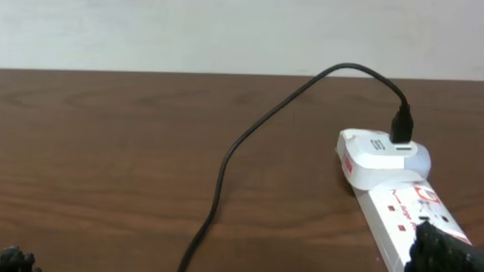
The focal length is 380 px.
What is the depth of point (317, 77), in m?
0.586
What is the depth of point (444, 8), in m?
0.553
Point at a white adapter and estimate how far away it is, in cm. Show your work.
Location: (387, 167)
Opposite edges: (369, 226), (436, 195)
Apparent span = sqrt((436 - 369)^2 + (226 - 195)^2) = 74 px
Real span: about 6.6 cm
Depth = focal length * real span / apparent span = 380 * 6.6 / 74 = 33.9 cm
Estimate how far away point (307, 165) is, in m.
0.408
